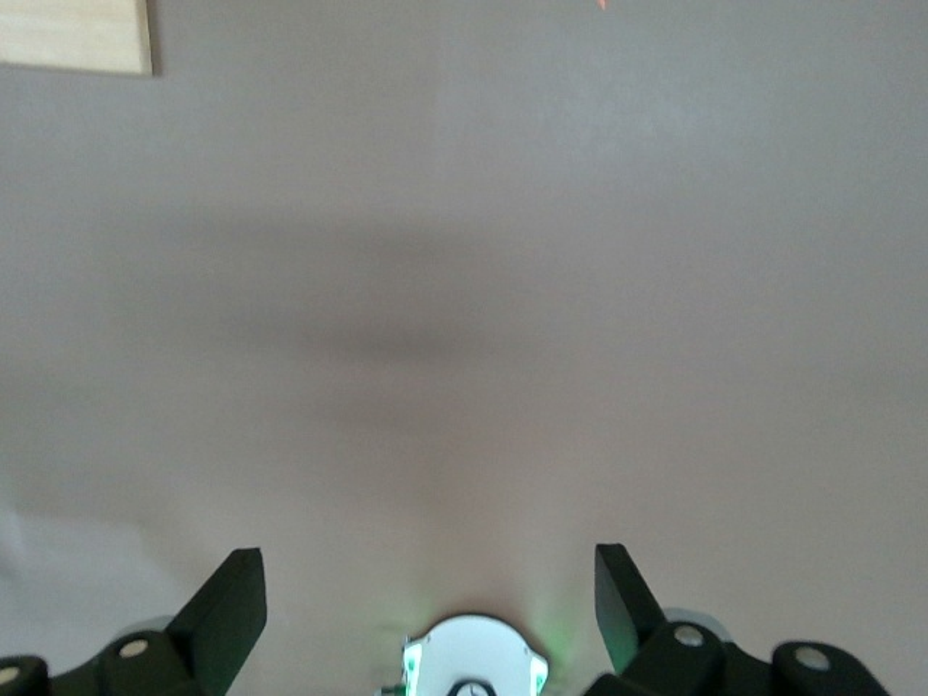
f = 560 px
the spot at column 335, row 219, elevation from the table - 0.0 inches
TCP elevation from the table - 17.0 inches
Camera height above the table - 22.3 inches
